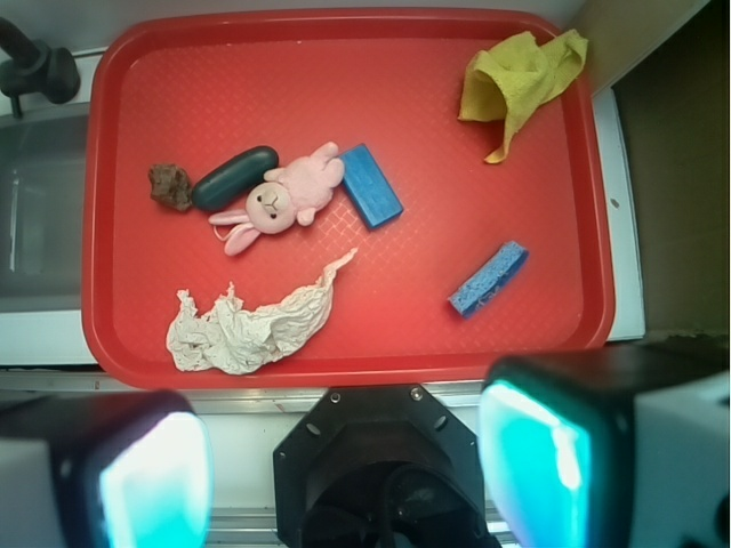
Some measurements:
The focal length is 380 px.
- Find the depth of point (713, 211). Answer in cm. Just the number.
= 23.2
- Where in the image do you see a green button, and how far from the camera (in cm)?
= not visible
- Where in the image do you see a blue sponge, and how far from the camera (in cm)?
= (489, 277), 27.3 cm
- How far does point (219, 206) lie from the point of view of this shot in cm? Just the number.
= 28.4
